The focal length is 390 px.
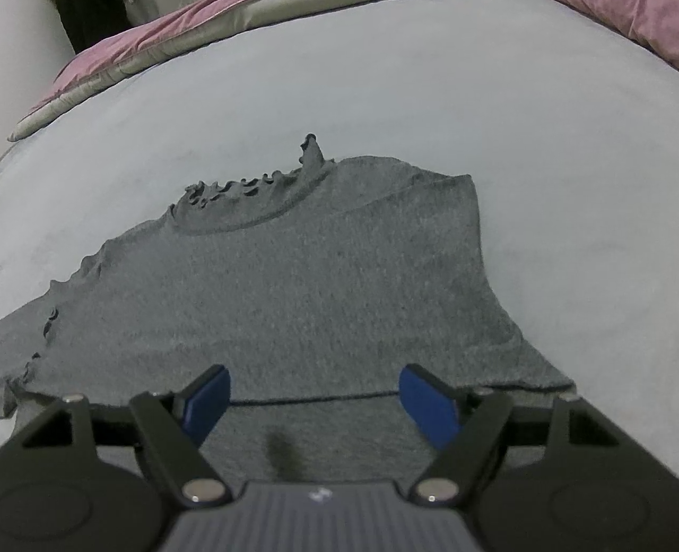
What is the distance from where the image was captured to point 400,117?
0.346 m

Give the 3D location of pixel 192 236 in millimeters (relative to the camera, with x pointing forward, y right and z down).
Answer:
(309, -121, -33)

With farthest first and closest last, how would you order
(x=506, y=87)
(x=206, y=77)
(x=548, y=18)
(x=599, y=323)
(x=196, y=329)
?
1. (x=206, y=77)
2. (x=548, y=18)
3. (x=506, y=87)
4. (x=196, y=329)
5. (x=599, y=323)

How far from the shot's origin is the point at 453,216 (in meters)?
0.243

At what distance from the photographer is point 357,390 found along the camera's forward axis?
18.7 cm

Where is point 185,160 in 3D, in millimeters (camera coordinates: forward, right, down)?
(408, -173, -131)

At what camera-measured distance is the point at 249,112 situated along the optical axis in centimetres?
44.4

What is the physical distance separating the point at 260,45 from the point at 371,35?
251 mm

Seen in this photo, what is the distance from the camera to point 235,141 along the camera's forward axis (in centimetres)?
40.2

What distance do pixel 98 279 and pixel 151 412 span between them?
0.950 ft

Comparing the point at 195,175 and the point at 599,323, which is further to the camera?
the point at 195,175

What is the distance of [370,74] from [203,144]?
21.6 centimetres

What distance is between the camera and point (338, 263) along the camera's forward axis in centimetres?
24.5

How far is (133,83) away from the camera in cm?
82.0

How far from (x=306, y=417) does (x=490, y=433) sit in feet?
0.417

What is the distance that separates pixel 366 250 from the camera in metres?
0.246

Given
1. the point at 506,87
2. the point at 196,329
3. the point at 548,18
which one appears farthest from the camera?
the point at 548,18

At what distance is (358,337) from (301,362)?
0.033 metres

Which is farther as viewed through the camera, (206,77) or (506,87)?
(206,77)

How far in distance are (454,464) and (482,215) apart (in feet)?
0.686

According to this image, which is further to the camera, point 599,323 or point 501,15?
point 501,15

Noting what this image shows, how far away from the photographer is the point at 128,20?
1.879m

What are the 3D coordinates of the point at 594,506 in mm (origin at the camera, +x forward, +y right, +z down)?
(45, 41, 36)
